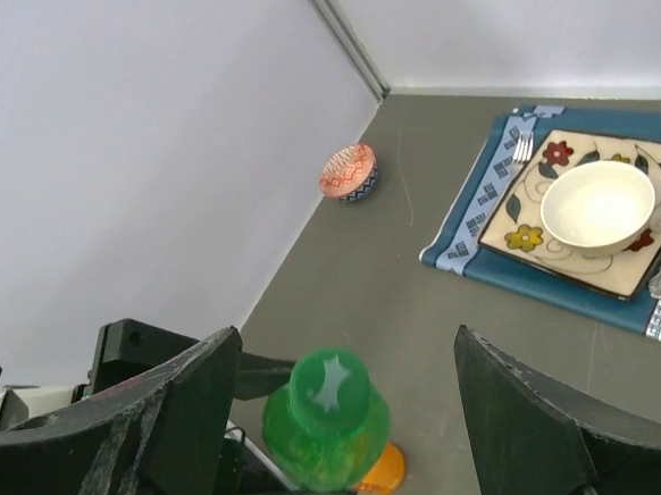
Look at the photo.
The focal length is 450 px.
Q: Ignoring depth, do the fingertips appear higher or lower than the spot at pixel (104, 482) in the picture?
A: In the picture, the fingertips appear higher than the spot at pixel (104, 482).
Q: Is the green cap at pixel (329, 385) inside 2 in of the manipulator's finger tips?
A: yes
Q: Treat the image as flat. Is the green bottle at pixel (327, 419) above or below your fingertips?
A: In the image, the green bottle at pixel (327, 419) is below the fingertips.
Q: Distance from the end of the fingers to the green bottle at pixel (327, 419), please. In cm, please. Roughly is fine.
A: About 4 cm straight-line.
